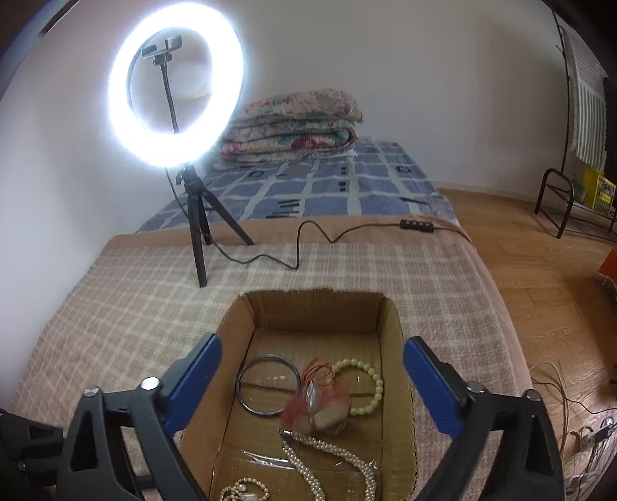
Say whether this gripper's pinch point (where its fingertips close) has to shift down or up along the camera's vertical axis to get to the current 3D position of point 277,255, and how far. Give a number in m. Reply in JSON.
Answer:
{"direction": "up", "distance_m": 0.059}

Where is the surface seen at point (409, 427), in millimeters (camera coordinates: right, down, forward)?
(73, 118, 135)

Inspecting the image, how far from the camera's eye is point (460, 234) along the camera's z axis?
418mm

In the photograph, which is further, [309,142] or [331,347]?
[309,142]

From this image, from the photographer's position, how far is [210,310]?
333mm

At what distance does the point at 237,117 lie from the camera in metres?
0.870

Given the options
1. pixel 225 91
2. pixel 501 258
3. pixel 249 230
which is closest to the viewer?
pixel 225 91

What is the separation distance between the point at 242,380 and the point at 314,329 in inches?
4.08

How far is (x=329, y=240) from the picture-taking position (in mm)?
435

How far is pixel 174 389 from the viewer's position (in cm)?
6.4

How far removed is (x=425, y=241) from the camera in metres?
0.401

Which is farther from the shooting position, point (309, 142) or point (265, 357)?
point (309, 142)

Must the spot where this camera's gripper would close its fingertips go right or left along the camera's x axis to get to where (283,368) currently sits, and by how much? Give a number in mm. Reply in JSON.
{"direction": "left", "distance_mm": 30}

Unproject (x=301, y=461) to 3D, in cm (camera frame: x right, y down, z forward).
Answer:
(-0.8, 17.3, 16.0)

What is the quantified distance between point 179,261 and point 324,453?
1.446ft

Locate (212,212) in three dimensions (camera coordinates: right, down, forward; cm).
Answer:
(-28.6, -16.1, 64.4)

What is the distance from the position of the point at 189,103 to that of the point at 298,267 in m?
1.080

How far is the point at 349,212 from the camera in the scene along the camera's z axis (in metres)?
0.548

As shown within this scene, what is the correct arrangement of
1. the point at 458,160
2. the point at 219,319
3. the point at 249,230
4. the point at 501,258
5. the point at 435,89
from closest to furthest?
1. the point at 219,319
2. the point at 249,230
3. the point at 501,258
4. the point at 435,89
5. the point at 458,160

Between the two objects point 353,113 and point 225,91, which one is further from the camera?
point 353,113

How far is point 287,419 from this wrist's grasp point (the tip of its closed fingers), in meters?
0.134

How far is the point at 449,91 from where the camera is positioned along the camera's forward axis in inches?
37.93

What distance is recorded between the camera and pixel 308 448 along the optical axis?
17.4cm

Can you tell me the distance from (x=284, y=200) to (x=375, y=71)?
44.08 inches

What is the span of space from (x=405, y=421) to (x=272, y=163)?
106.0 cm

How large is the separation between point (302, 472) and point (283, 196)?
2.185 feet

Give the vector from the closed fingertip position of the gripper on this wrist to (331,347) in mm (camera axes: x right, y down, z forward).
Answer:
(22, 54, 129)
